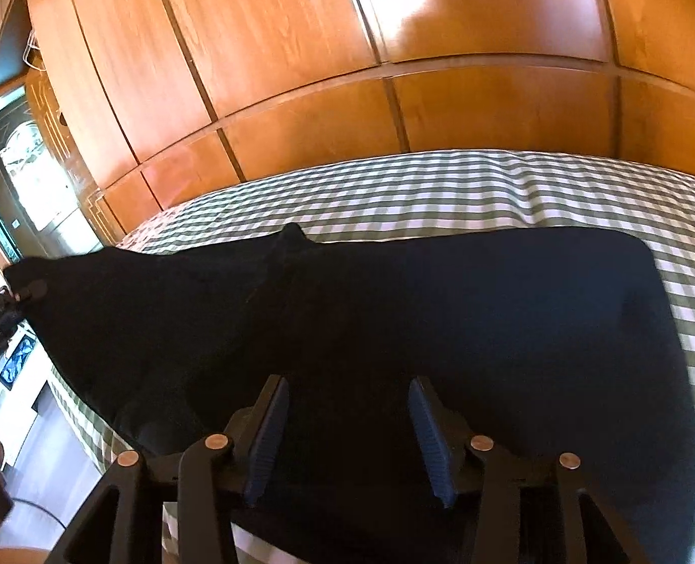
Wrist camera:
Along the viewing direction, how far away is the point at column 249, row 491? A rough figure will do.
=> 59 millimeters
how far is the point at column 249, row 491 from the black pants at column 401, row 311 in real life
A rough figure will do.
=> 153 millimeters
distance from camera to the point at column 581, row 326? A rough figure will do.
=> 149 millimeters
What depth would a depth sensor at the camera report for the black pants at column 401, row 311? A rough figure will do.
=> 197 millimeters
